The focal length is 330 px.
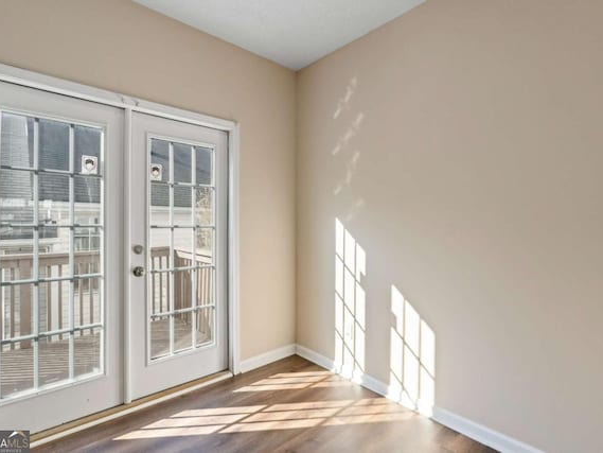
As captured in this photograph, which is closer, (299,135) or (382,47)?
(382,47)

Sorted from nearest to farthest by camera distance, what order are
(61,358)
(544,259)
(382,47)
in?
(544,259), (61,358), (382,47)

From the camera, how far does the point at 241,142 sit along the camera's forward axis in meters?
2.78

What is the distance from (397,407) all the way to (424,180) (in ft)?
5.10

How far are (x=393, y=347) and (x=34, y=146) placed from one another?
262 centimetres

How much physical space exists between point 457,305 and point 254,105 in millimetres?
2203

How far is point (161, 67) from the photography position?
234 cm

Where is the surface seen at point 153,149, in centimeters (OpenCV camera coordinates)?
(-106, -55, 238)

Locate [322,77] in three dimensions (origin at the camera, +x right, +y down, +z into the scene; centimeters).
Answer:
(19, -130, 291)

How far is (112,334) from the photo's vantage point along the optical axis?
2.22m

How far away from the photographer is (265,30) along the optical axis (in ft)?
8.25

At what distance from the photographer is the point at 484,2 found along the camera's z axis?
1920mm

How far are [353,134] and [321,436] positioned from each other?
6.94 feet

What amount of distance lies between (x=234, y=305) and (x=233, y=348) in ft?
1.19

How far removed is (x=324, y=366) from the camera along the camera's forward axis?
2.93 metres

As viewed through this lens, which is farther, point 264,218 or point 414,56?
point 264,218

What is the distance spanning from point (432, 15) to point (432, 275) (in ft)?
5.51

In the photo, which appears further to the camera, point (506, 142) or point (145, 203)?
point (145, 203)

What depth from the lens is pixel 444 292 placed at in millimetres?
2097

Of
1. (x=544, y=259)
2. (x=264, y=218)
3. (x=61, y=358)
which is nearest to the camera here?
(x=544, y=259)

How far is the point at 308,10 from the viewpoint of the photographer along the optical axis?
2.27m

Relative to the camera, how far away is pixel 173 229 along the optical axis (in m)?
2.49

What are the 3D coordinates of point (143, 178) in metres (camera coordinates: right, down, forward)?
(-1.10, -0.33, 2.32)
